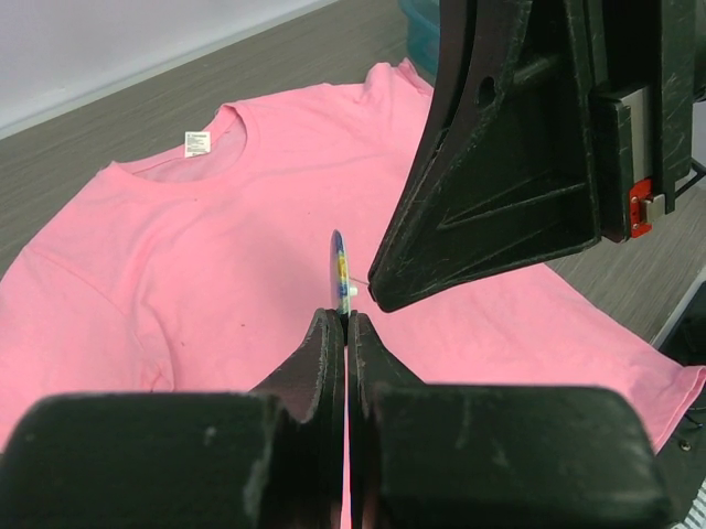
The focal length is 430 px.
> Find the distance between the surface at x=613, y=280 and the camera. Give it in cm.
around 53.6 cm
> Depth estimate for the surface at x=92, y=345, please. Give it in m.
around 0.413 m
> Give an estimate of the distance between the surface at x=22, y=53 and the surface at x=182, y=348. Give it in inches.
around 16.3 in
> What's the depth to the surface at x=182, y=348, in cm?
around 42.3 cm
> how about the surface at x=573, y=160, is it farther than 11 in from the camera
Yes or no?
no
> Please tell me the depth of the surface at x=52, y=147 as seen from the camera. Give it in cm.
around 52.4 cm
